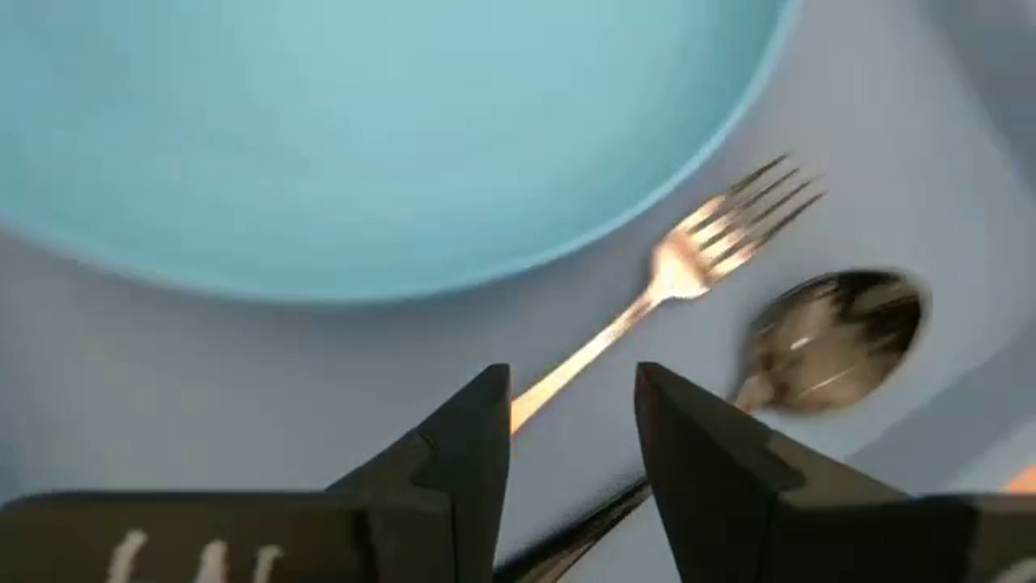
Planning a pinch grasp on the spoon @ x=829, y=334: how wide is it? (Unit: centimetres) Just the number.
5.1
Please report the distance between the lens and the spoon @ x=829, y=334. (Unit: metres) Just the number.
0.156
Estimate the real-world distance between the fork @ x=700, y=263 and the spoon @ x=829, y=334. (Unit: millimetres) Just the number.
44
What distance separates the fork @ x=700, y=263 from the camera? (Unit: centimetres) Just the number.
15.9
